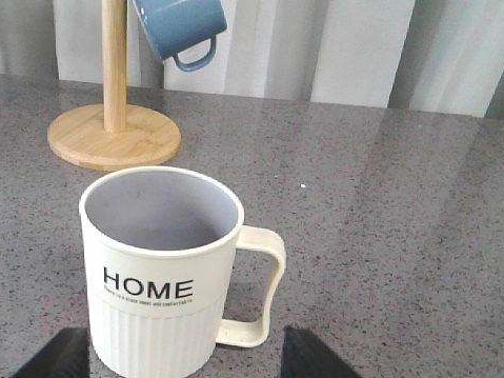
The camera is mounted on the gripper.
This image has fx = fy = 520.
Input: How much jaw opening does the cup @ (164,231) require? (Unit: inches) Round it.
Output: 4
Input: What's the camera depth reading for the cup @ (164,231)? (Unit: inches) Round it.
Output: 13
